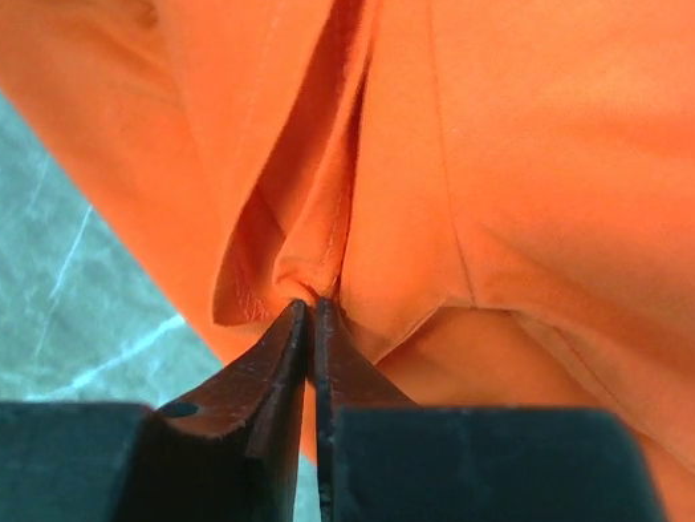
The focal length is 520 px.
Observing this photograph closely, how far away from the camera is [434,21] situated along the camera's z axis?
0.377 feet

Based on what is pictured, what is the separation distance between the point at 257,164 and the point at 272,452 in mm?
73

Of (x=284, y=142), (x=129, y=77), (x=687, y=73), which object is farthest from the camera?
(x=129, y=77)

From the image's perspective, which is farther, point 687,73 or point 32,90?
point 32,90

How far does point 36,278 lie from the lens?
18.6 centimetres

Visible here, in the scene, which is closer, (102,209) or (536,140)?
(536,140)

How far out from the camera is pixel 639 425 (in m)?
0.12

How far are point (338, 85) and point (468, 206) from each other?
4.4 cm

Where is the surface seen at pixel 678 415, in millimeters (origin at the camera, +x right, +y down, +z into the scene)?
(70, 33, 113)

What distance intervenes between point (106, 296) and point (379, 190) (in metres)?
0.11

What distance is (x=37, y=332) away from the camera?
0.19 meters

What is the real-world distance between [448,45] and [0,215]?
168 millimetres

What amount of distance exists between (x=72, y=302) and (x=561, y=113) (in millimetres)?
167

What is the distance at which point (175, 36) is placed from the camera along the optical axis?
0.436ft

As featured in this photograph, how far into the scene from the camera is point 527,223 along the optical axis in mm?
113

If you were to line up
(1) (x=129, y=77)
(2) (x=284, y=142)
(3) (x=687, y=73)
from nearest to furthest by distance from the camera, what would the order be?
(3) (x=687, y=73) → (2) (x=284, y=142) → (1) (x=129, y=77)

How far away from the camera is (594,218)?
110mm

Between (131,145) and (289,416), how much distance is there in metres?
0.10

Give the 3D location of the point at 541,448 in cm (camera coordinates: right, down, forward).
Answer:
(1.2, 1.2, 3.3)

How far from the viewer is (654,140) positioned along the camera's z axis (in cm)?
10.5

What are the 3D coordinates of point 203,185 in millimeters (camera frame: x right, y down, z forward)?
(-43, -23, 155)

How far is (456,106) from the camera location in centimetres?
11.5

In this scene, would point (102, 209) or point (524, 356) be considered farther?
point (102, 209)
